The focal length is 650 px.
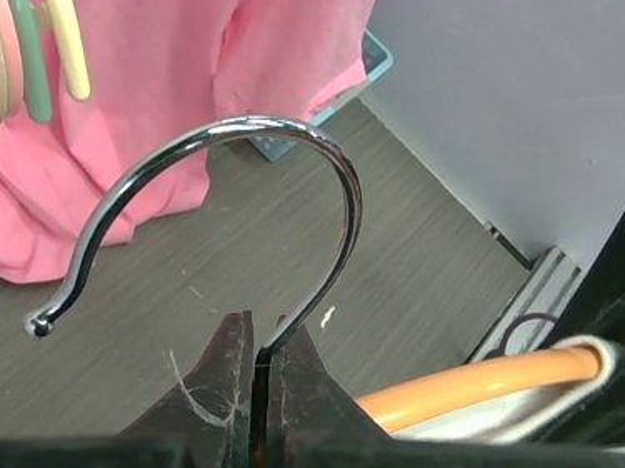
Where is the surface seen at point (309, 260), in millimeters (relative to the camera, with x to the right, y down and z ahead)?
(-5, 31, 755)

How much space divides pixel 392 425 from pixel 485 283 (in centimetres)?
72.2

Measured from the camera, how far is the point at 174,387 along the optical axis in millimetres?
624

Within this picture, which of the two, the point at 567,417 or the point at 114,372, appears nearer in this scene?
the point at 567,417

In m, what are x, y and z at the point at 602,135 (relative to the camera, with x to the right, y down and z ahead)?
(0.342, -0.116, 0.799)

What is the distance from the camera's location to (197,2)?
549mm

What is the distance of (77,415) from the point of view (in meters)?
0.576

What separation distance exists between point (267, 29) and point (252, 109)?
76mm

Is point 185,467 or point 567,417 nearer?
point 185,467

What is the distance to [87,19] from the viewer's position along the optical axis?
53.7cm

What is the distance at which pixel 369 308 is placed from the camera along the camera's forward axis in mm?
758

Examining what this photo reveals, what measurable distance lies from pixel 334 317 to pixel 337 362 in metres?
0.056

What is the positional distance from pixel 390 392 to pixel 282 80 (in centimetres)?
43.5

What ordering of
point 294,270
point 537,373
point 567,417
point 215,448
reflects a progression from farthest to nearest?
point 294,270, point 567,417, point 537,373, point 215,448

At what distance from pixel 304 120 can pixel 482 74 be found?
0.346 m

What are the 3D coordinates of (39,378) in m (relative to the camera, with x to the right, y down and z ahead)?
(-0.250, 0.132, 0.576)

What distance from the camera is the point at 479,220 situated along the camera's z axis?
35.27 inches

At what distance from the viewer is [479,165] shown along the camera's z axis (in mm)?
912

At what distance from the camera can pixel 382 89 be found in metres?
0.911

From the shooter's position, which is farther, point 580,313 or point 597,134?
point 597,134

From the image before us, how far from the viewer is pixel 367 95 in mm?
911

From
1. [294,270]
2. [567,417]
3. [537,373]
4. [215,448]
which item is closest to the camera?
[215,448]

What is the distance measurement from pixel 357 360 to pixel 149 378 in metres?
0.231
